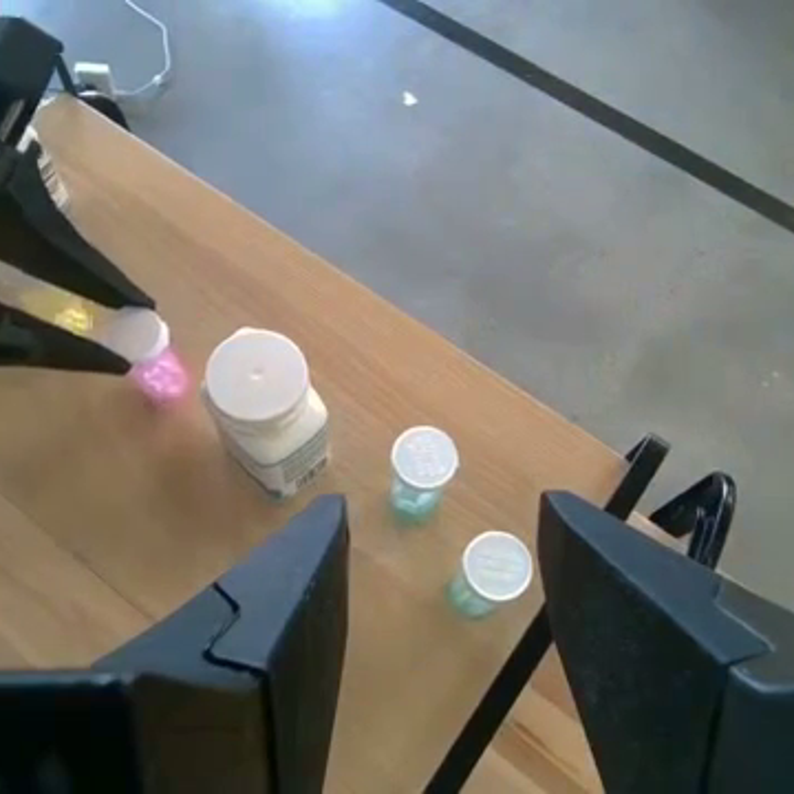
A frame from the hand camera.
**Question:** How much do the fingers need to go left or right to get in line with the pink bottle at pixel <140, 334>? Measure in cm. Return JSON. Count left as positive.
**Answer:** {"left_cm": 11.7}

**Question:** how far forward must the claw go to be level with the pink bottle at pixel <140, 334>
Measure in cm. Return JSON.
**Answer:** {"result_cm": 20.2}

